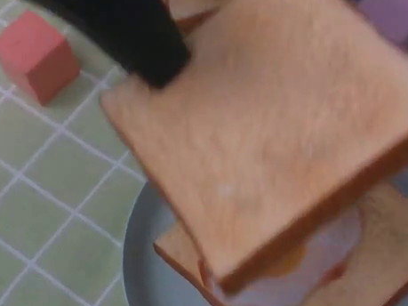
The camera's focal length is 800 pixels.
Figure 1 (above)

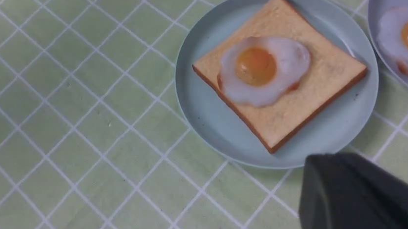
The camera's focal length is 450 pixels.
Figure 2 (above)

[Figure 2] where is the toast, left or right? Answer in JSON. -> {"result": "right"}
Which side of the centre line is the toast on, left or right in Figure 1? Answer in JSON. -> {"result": "right"}
